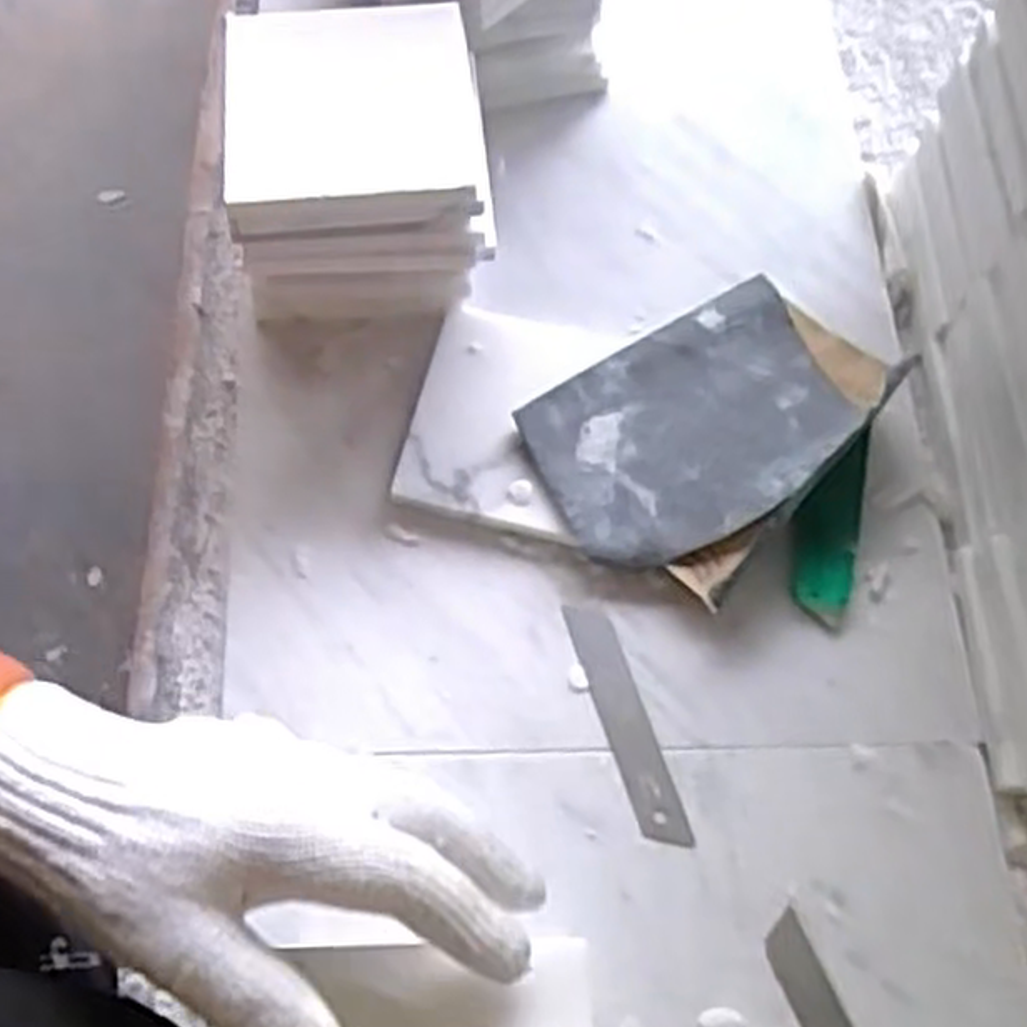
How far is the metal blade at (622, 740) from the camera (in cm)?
48.4
